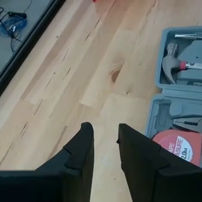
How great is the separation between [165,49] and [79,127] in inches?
7.63

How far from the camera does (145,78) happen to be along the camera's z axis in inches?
12.32

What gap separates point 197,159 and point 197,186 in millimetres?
197

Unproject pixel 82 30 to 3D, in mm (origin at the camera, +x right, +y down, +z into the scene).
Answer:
(-43, -159, 409)

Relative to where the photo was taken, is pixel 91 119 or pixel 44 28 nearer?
pixel 91 119

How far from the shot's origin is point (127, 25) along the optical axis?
1.245 feet

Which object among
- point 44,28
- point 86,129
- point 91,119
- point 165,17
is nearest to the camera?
point 86,129

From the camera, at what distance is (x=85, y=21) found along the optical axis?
1.377 ft

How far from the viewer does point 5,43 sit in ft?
5.900

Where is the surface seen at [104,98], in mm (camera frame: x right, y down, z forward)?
(6, -4, 315)

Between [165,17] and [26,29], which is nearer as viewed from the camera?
[165,17]

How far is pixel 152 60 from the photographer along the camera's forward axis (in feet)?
1.068

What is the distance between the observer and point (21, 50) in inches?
16.12

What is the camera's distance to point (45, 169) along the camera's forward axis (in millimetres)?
57

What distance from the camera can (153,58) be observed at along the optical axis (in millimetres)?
327

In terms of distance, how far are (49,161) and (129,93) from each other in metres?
0.256

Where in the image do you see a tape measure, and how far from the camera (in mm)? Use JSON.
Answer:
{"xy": [179, 148], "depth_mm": 218}

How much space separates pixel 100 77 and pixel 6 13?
2265 mm
